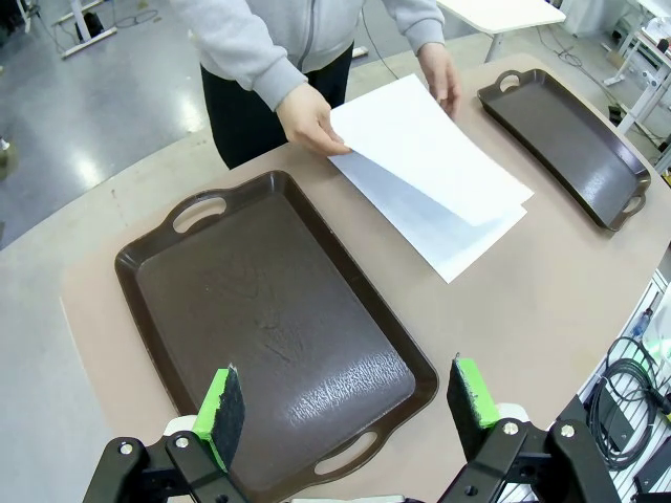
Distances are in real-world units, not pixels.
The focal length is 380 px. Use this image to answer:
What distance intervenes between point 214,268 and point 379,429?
29.9 centimetres

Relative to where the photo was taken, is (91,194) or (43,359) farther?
(91,194)

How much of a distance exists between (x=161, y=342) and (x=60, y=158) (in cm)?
196.9

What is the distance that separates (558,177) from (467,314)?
345mm

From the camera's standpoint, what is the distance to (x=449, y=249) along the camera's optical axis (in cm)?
53.9

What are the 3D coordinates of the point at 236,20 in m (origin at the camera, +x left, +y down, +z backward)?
(0.135, -0.322, -0.450)

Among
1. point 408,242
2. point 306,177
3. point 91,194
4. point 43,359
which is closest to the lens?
point 408,242

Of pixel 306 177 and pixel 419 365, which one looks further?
pixel 306 177

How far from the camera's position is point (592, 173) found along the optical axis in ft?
2.097

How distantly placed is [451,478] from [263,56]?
60.7cm

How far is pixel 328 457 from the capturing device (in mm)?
400

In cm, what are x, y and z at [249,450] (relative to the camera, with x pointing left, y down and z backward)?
(9.9, 23.6, -39.7)

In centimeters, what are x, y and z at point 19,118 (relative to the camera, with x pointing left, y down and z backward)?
(222.6, -93.3, -189.3)

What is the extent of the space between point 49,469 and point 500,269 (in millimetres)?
1739

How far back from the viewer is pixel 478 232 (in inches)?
21.91

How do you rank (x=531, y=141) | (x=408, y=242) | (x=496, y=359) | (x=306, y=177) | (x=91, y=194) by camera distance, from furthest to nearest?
(x=91, y=194)
(x=531, y=141)
(x=306, y=177)
(x=408, y=242)
(x=496, y=359)

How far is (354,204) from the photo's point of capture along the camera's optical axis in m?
0.564

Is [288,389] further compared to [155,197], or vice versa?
[155,197]

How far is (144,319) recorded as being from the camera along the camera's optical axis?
45.0 cm

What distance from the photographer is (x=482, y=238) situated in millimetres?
552

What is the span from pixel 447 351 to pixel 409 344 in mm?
63

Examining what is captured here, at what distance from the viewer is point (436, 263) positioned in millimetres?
527

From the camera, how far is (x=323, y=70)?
738mm
